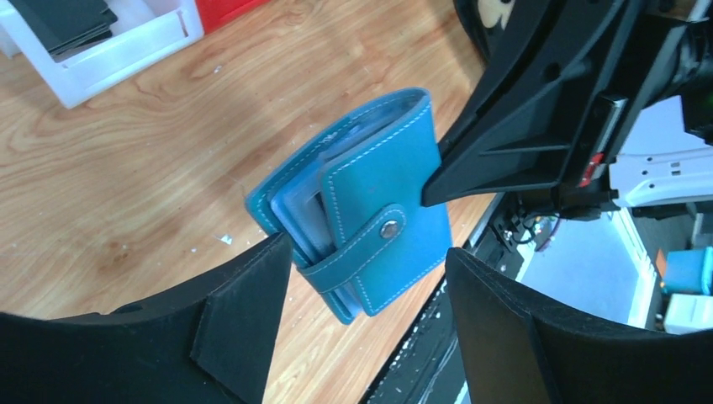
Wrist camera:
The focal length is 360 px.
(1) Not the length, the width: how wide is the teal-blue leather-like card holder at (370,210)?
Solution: approximately 82 millimetres
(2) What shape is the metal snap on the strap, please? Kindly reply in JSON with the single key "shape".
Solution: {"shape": "round"}
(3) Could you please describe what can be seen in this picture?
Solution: A blue card holder with stitched edges and a snap-fastened strap is seen above a light wood-grain table, with black gripper parts around it. In the upper left is a white container with dark items inside and a red part beside it. Beyond the table's edge, on the right, are some black equipment and blurry white and blue objects.
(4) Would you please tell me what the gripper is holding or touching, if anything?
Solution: A blue card holder
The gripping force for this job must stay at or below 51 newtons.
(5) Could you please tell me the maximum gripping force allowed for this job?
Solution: The maximum gripping force allowed is 51 newtons.
